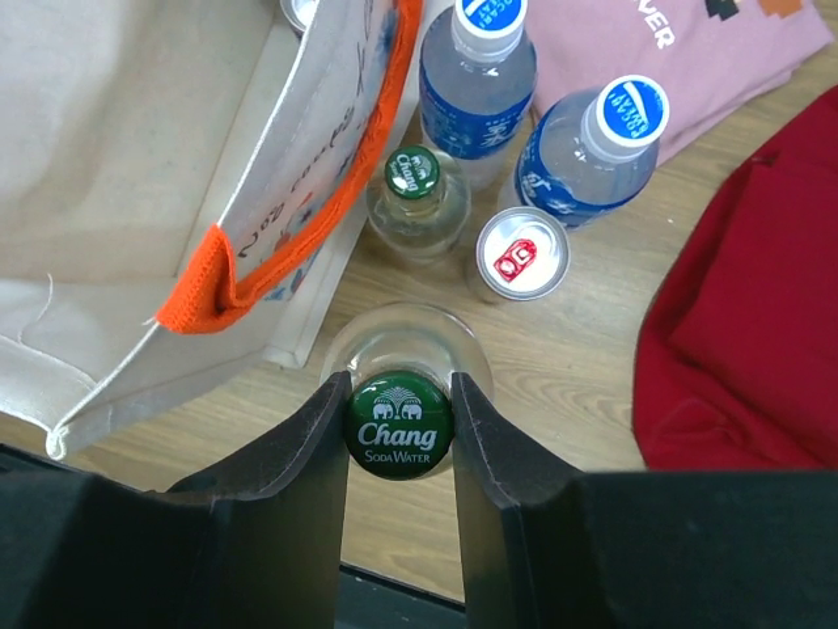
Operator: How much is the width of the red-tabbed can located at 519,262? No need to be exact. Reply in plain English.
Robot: Approximately 5 centimeters.
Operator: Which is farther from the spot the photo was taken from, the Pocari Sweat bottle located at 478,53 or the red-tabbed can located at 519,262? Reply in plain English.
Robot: The red-tabbed can is farther.
